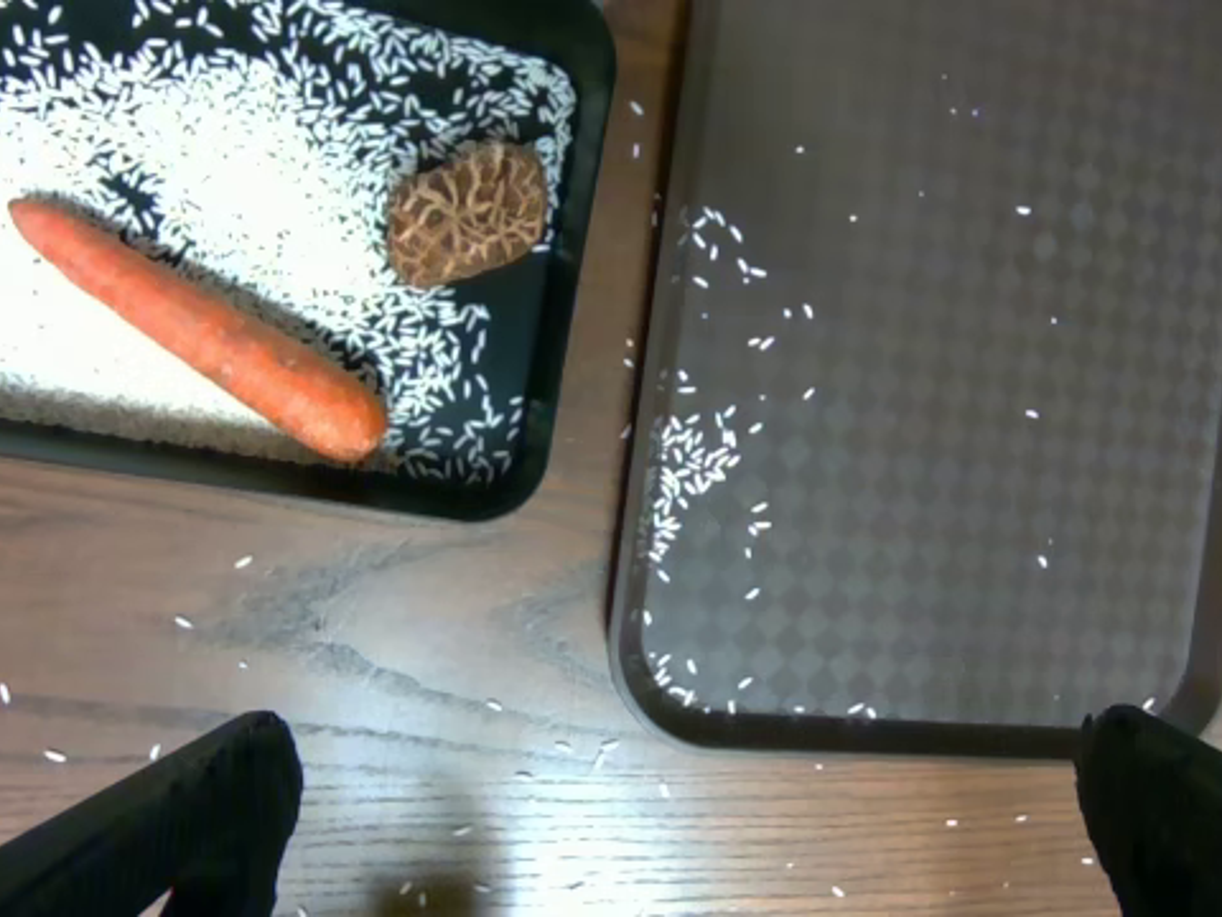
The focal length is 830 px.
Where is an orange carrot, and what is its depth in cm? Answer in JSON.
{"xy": [296, 390], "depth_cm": 27.4}
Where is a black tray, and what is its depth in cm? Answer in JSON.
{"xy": [1022, 220], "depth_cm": 36.7}
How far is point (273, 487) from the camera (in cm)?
29.3
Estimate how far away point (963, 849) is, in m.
0.376
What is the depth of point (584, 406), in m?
0.326
